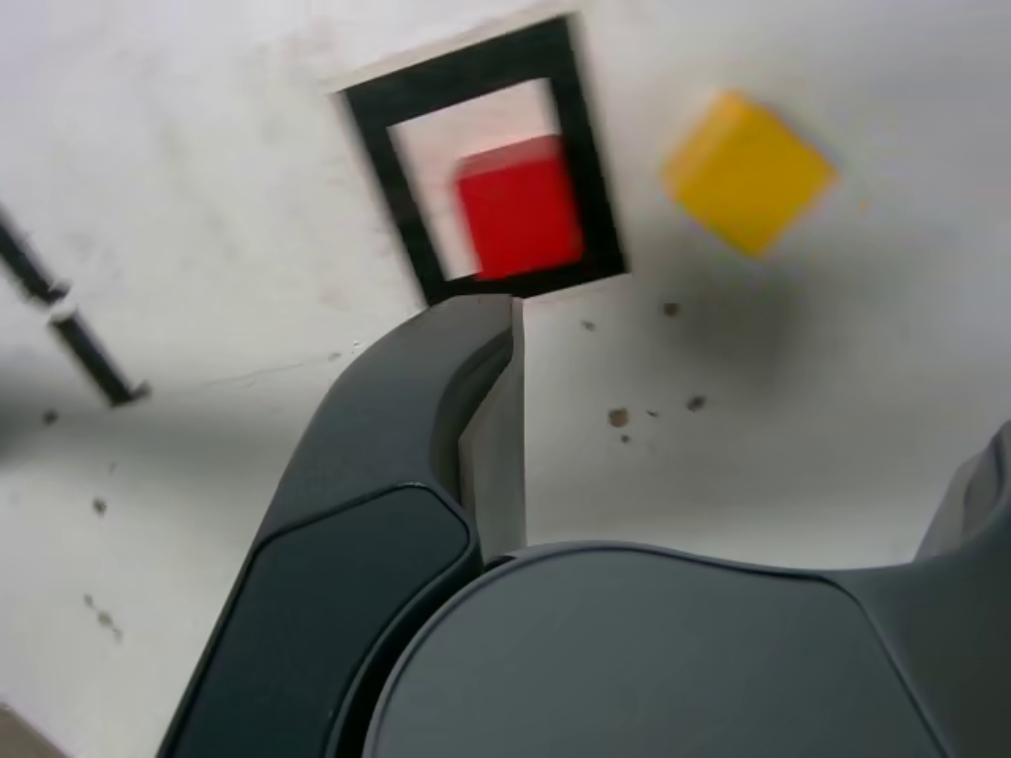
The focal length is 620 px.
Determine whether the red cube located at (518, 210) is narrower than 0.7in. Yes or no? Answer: no
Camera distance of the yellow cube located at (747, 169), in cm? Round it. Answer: 23
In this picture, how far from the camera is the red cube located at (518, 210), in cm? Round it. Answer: 23
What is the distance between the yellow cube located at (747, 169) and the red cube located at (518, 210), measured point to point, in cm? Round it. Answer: 9
